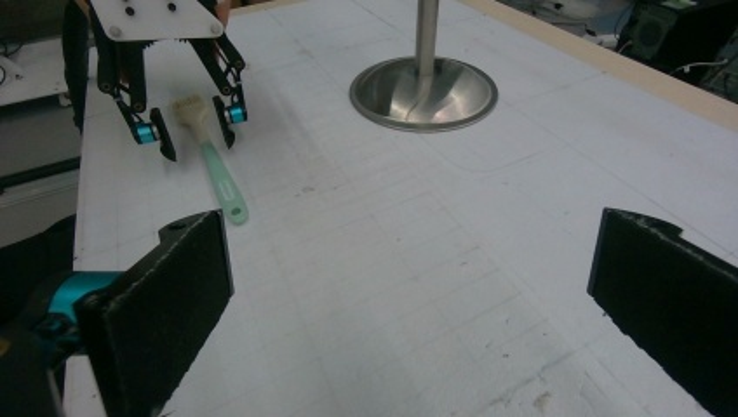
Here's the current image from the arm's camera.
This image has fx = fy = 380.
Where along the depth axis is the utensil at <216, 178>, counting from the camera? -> Estimated at 29.9 centimetres.
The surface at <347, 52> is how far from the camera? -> About 45.3 centimetres from the camera.
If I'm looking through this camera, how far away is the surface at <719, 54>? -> Around 133.8 centimetres.
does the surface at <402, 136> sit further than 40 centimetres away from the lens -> No.
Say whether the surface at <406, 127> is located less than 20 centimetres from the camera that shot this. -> No.
